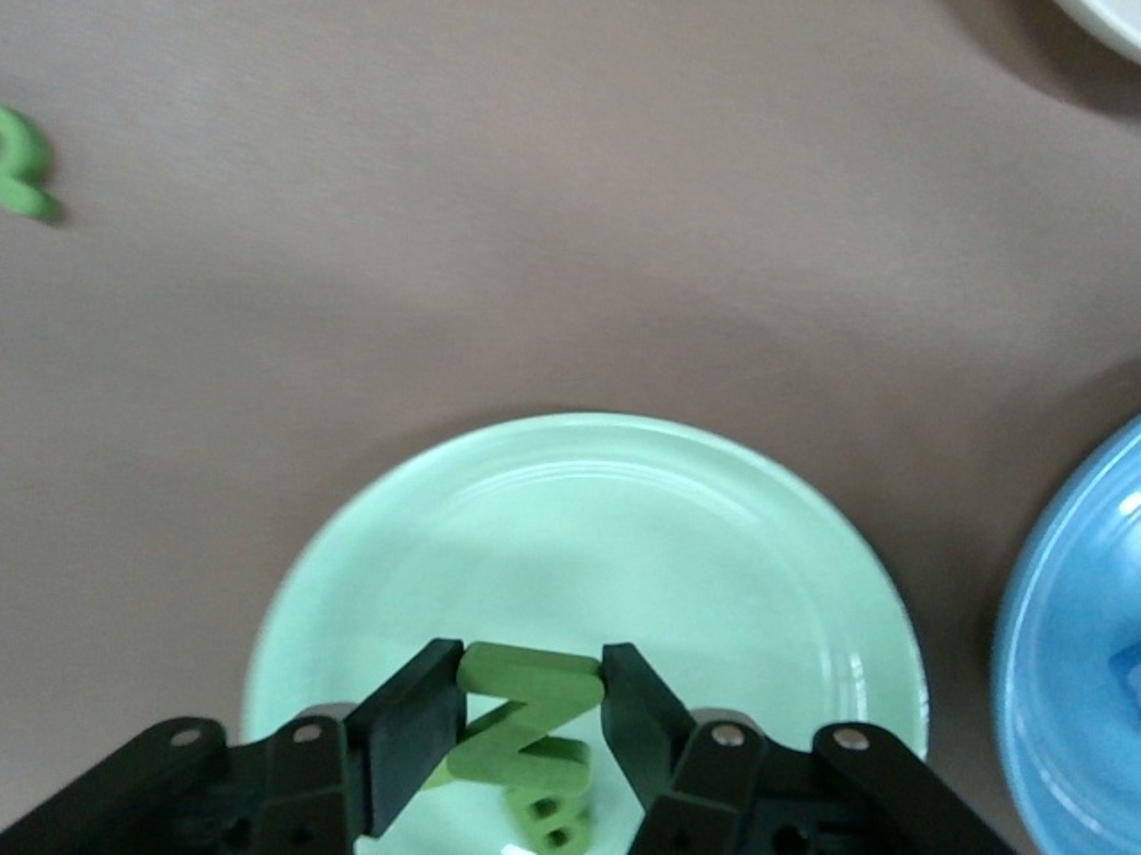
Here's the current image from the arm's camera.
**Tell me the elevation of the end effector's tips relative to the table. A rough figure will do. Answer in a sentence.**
The tool tip's height over the table is 2 inches.

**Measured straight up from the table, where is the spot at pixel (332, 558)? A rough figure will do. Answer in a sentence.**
Relative to the table, the height of the spot at pixel (332, 558) is 1 inch.

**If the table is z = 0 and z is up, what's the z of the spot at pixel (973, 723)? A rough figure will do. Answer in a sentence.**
The spot at pixel (973, 723) is 0 inches above the table.

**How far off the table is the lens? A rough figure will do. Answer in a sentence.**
The lens's height over the table is 8 inches.

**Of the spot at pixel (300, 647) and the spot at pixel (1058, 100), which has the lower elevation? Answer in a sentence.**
Of the spot at pixel (300, 647) and the spot at pixel (1058, 100), the spot at pixel (1058, 100) is lower.

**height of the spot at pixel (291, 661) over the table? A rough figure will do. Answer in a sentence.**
Relative to the table, the height of the spot at pixel (291, 661) is 1 inch.

